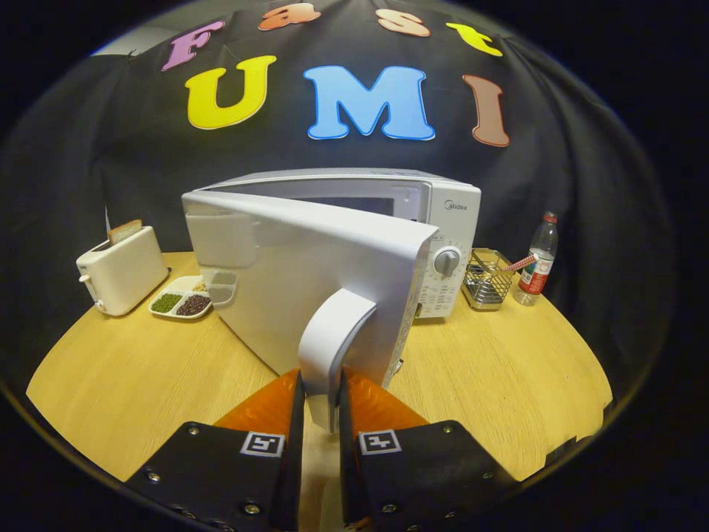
Operator: Say the depth of the white toaster located at column 122, row 269. I need it in inches.
Robot: 12.9
Operator: Estimate the distance that separates the white microwave located at column 433, row 214 and the white toaster located at column 122, row 269. I need it in inches.
Robot: 22.6
Operator: Tell me if the white microwave located at column 433, row 214 is farther away than point column 459, row 118.
Robot: no
Operator: Now determine: point column 459, row 256 or point column 256, row 312, which is farther from the camera?
Robot: point column 459, row 256
Operator: Estimate the distance from the camera to point column 161, row 402. I need it in inches.
Robot: 7.6
Operator: What's the distance from my viewpoint to point column 186, row 405? I need it in inches.
Robot: 7.9
